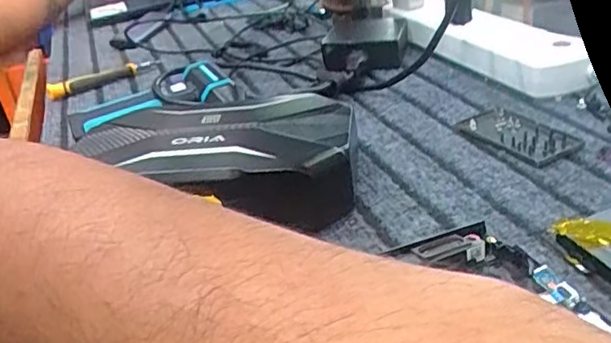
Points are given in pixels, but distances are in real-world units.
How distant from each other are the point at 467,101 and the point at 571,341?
0.40m

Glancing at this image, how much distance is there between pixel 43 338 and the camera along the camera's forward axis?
0.451ft

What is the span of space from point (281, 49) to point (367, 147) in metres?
0.25

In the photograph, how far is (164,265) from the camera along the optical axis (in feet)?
0.41

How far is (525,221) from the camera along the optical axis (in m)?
0.32

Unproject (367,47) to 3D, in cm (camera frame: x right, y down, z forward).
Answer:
(5.8, -11.7, 54.1)

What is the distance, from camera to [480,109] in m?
0.45

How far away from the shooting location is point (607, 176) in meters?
0.35

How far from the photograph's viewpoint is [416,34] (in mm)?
577

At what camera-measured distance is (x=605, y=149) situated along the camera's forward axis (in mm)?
372

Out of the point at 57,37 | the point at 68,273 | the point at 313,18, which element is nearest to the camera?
the point at 68,273

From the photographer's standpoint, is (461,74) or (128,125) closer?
(128,125)

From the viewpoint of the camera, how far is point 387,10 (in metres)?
0.65

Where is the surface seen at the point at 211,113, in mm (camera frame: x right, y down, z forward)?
(-63, -39, 384)

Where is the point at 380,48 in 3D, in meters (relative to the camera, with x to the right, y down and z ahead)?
(0.071, -0.117, 0.547)

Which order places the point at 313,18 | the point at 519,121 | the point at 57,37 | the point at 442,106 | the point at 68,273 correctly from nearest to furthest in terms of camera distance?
1. the point at 68,273
2. the point at 519,121
3. the point at 442,106
4. the point at 313,18
5. the point at 57,37

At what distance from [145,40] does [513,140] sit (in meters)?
0.52

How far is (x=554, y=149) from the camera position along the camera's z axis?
378 mm

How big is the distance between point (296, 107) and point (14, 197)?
0.785ft

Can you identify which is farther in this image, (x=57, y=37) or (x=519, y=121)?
(x=57, y=37)

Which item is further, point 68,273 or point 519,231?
point 519,231

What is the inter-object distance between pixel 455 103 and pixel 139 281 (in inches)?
15.00

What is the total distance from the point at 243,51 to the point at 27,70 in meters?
0.34
